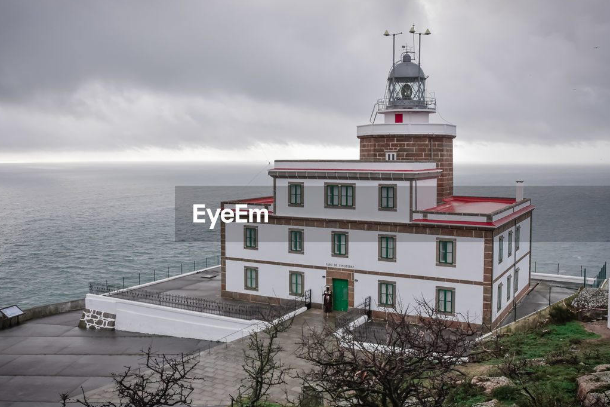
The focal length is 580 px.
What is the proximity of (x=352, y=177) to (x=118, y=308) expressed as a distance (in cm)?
1471

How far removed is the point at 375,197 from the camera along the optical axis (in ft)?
93.2

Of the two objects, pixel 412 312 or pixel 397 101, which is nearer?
pixel 412 312

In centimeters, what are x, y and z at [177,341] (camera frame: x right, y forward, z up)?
(-650, 2918, -704)

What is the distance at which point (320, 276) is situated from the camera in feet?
98.3

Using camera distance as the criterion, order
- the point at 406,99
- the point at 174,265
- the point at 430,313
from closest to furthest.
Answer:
the point at 430,313, the point at 406,99, the point at 174,265

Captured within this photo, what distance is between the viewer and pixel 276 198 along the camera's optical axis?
31166mm

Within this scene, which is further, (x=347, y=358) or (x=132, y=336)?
(x=132, y=336)

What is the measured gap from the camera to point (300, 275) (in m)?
30.4

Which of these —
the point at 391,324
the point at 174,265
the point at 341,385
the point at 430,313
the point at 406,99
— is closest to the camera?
the point at 341,385

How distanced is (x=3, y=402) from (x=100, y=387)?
12.0 ft

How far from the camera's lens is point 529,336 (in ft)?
72.6

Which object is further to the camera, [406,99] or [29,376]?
[406,99]

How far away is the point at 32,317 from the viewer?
34358 millimetres

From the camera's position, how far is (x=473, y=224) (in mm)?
26264

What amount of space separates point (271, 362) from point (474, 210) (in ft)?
62.2

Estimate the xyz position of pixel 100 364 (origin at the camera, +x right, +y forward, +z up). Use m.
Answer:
(-9.47, 26.38, -7.47)

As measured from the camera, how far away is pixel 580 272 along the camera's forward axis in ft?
201

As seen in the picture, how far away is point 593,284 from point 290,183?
738 inches

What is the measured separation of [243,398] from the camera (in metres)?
19.4

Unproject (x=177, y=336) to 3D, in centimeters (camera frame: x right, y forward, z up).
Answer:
(-663, 2975, -689)

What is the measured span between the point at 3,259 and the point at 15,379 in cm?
5099

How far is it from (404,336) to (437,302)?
53.8ft
